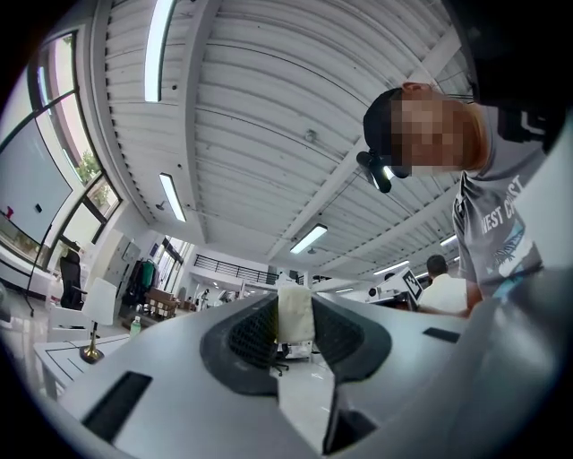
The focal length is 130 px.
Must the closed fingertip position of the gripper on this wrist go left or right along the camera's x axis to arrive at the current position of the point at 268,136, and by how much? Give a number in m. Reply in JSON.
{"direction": "left", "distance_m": 0.249}

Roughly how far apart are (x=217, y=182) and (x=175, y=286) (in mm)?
7218

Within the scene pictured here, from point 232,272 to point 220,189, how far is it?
6.798 metres

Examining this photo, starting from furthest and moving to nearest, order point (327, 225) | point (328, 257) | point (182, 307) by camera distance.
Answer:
point (182, 307)
point (328, 257)
point (327, 225)

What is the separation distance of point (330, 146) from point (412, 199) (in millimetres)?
1747

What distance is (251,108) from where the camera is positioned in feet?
3.638

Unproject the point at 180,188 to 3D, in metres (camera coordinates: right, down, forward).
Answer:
(-2.024, -0.752, 2.074)

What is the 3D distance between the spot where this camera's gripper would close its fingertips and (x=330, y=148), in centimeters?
172.5

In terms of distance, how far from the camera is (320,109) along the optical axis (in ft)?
3.572

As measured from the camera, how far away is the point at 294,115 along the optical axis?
1159 mm

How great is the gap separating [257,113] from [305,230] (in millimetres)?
2252

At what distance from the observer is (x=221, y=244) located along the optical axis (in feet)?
12.590

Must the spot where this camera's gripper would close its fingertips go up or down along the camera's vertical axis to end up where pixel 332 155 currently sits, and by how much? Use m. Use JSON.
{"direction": "up", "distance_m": 0.945}

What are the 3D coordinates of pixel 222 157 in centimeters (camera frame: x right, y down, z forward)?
(-90.1, -97.0, 160.1)

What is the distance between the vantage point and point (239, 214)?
262.7 cm

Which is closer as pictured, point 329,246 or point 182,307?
point 329,246

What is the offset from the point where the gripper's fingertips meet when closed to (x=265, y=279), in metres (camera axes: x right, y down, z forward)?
(-1.485, 3.087, 7.995)

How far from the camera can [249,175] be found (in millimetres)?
1831

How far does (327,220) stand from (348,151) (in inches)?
53.59

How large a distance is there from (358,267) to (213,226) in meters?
4.907

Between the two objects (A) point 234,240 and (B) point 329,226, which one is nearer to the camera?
(B) point 329,226

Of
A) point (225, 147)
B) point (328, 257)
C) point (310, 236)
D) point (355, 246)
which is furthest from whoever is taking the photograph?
point (328, 257)

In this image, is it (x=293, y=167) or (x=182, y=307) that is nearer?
(x=293, y=167)

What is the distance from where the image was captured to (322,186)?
6.164ft

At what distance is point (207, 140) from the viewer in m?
1.388

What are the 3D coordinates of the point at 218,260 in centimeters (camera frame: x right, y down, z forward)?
(-424.5, 187.8, 744.9)

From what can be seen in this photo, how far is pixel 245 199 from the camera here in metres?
2.254
